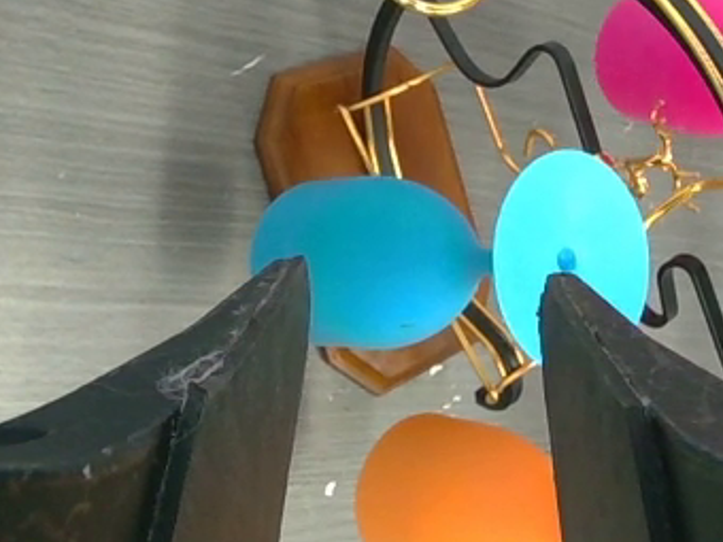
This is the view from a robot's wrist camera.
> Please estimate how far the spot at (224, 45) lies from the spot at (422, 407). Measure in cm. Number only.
27.2
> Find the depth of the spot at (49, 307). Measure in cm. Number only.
45.5
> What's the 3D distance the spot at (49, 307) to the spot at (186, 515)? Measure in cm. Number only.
40.3
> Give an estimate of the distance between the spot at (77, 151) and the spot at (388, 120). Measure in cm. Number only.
18.1
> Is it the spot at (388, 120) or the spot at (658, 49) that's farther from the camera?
spot at (388, 120)
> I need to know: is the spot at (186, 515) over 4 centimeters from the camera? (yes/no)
Yes
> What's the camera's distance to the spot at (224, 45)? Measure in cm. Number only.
49.7
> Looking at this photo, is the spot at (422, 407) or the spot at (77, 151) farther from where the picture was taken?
spot at (422, 407)
